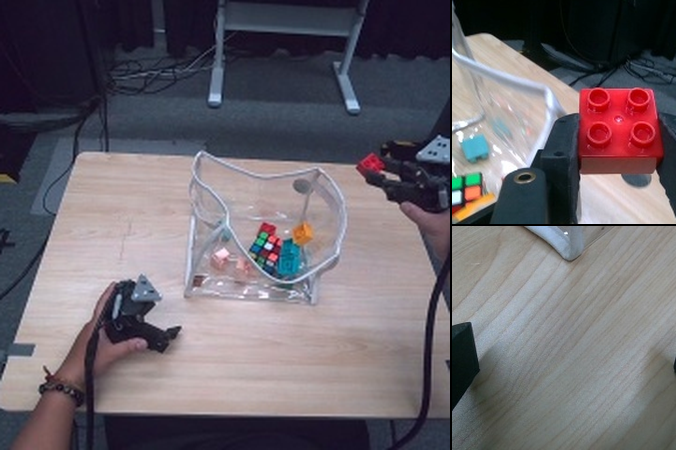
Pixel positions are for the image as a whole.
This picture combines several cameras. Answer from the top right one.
Q1. I need to know which is nearer the camera, the spot at pixel (475, 126) or the red four-stud brick @ (619, 132).
A1. The red four-stud brick @ (619, 132)

Q2. I need to know which is nearer the camera, the spot at pixel (580, 159) or the colour cube @ (455, 190).
A2. The spot at pixel (580, 159)

Q3. I need to know which is nearer the camera, the spot at pixel (629, 113) or the spot at pixel (513, 162).
A3. The spot at pixel (629, 113)

Q4. I need to know which is nearer the camera, the spot at pixel (598, 100) or the spot at pixel (550, 46).
A4. The spot at pixel (598, 100)

Q5. Distance of the red four-stud brick @ (619, 132) relative to the colour cube @ (455, 190)?
A5. Approximately 248 mm

Q6. is the camera less than 1000 mm away from the spot at pixel (515, 48)
Answer yes or no.
A6. No

